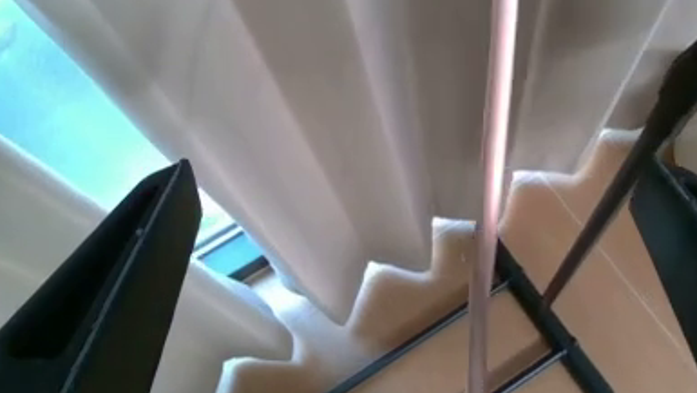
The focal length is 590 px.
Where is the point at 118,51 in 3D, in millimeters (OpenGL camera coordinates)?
(-143, 90, -376)

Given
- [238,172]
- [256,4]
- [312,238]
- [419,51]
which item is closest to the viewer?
[256,4]

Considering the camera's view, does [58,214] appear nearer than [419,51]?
Yes

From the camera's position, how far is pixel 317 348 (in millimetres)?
1167

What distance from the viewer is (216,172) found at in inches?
20.74

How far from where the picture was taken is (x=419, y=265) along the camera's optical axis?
113.4 centimetres

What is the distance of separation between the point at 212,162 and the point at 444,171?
1.771 feet

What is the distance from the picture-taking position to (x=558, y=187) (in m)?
1.219

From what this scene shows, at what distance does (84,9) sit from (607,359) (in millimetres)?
1047

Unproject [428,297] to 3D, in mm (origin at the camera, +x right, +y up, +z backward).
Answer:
(160, -202, -1172)

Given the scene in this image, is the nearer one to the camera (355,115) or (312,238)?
(355,115)

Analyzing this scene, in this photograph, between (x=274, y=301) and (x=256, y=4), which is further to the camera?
(x=274, y=301)

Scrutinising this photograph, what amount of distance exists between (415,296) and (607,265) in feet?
1.255

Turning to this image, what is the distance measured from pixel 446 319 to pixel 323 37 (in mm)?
774

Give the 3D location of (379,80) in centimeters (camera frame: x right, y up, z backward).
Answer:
(3.0, 11.0, -56.3)

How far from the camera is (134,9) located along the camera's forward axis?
1.226 feet

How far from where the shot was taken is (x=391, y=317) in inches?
45.95

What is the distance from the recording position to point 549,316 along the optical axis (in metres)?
1.090

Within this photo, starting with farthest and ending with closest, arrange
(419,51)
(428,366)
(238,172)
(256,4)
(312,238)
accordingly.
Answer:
(428,366) > (312,238) > (419,51) > (238,172) > (256,4)

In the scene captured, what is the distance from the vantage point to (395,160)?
27.46 inches

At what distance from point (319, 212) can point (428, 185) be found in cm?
25.9

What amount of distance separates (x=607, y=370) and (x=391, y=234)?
19.42 inches

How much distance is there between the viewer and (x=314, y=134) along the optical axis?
2.205 feet
